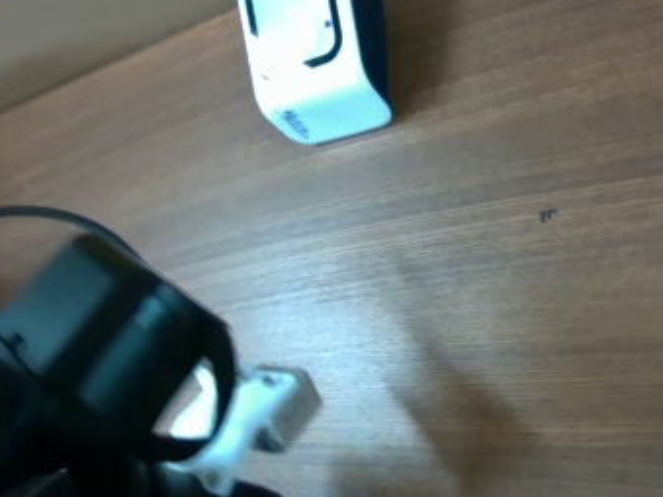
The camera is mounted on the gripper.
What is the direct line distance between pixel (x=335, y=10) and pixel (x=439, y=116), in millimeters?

98 millimeters

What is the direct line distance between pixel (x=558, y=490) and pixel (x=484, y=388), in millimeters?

72 millimeters

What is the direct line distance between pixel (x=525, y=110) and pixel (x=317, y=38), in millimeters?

144 millimeters

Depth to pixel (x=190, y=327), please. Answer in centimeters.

23.1 centimeters

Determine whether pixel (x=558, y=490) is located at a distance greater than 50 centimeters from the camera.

no

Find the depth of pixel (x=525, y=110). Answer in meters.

0.406 meters

